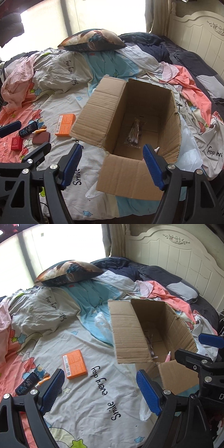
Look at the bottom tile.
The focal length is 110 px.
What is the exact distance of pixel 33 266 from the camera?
749 mm

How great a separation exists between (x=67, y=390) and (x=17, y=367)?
29.9cm

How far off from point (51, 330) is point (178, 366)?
53.9 centimetres

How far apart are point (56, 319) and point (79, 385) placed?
0.318m

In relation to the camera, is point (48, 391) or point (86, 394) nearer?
point (48, 391)

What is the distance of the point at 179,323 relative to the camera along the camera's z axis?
1.053 feet

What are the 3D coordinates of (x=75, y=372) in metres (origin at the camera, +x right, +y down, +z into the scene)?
(-0.124, 0.125, 0.336)

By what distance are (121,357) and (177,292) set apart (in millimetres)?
842

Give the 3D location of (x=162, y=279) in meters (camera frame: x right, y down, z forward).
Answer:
(0.478, -0.521, 0.801)

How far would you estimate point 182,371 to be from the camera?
0.636 ft

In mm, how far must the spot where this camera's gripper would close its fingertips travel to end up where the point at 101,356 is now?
277

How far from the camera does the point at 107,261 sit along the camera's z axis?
680 mm

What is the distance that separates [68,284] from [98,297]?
0.665 ft

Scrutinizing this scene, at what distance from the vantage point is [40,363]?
369 millimetres

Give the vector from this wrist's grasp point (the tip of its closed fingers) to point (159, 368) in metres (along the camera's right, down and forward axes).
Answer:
(0.119, 0.026, 0.079)

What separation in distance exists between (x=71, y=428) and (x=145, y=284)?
0.877 metres

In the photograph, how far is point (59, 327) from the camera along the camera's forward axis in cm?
49.0

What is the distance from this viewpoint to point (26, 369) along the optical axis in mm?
342

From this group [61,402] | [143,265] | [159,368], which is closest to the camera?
[159,368]

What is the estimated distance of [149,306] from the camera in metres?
0.393

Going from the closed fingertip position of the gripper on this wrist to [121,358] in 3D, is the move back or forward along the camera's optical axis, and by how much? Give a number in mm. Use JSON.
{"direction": "forward", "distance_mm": 83}

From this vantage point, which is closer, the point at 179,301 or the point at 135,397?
the point at 135,397

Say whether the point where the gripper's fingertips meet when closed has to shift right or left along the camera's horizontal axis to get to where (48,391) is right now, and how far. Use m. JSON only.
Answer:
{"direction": "left", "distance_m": 0.037}

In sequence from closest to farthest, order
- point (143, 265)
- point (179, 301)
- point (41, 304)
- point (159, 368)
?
point (159, 368)
point (41, 304)
point (179, 301)
point (143, 265)

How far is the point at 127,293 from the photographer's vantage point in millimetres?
653

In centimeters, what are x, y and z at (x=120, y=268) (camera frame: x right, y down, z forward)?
(7.6, -52.0, 69.9)
